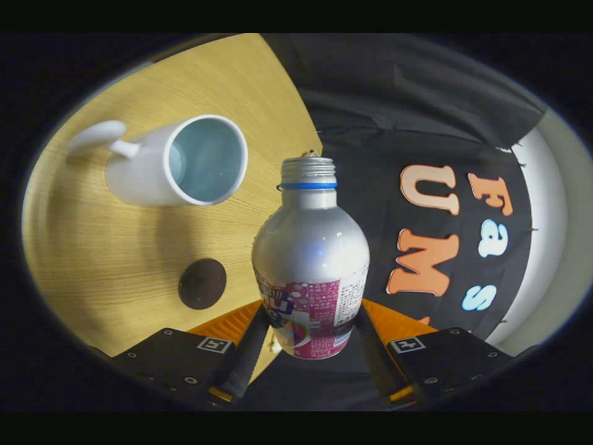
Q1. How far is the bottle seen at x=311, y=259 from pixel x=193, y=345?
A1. 0.076m.

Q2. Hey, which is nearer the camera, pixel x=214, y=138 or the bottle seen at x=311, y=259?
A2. The bottle seen at x=311, y=259.

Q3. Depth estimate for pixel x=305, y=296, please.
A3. 0.090m.

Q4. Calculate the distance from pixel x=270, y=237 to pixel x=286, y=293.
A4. 0.033m.

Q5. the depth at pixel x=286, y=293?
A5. 0.092m.

